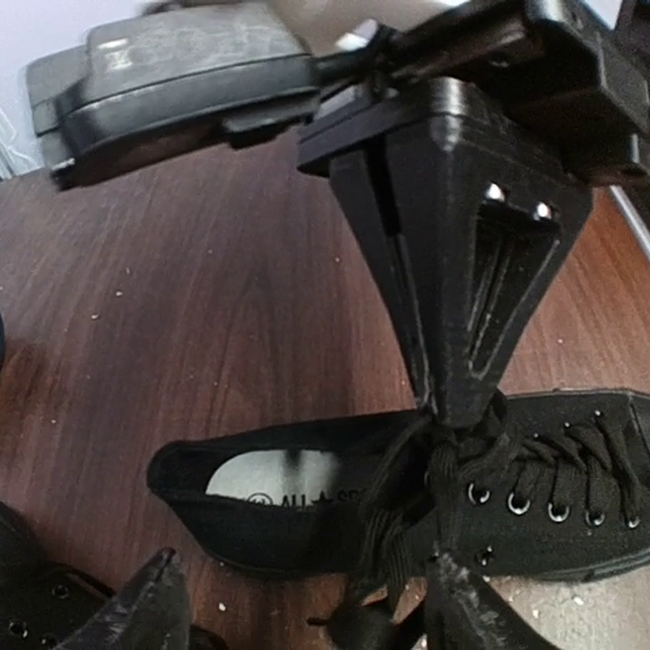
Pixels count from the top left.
If this photo were printed on thin paper and held up to a light, would the printed insole at (278, 477) look to the right or left of the shoe at (576, 486) when seen from the front?

left

If the printed insole at (278, 477) were moved to the other side of the shoe at (576, 486), which way would it travel in the picture, left or right?

right

